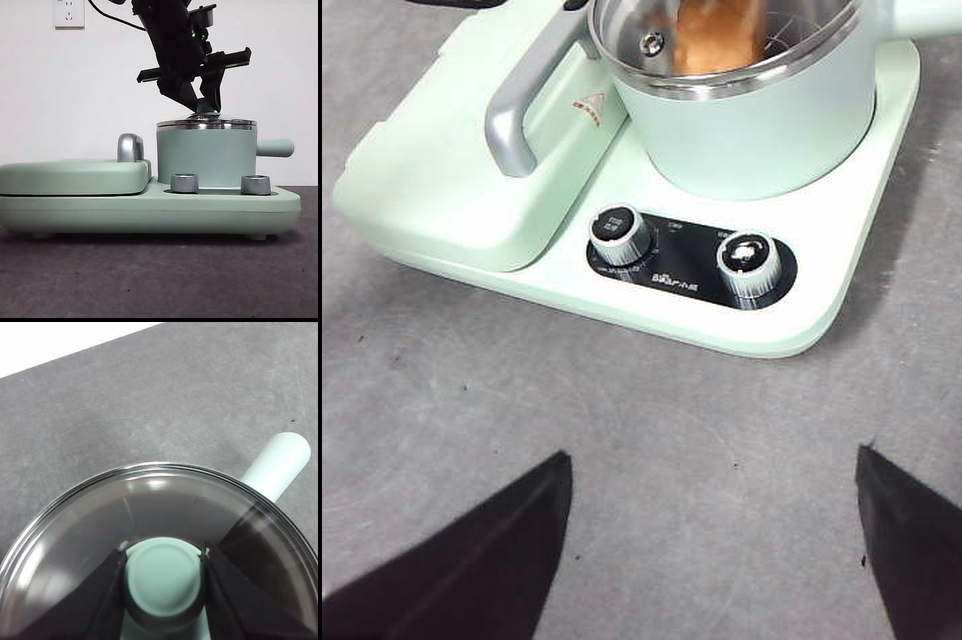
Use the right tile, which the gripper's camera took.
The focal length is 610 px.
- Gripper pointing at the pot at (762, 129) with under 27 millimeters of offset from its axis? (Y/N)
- N.
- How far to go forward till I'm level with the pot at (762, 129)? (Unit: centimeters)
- About 23.9 centimeters.
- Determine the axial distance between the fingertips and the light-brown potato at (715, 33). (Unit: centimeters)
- About 26.5 centimeters.
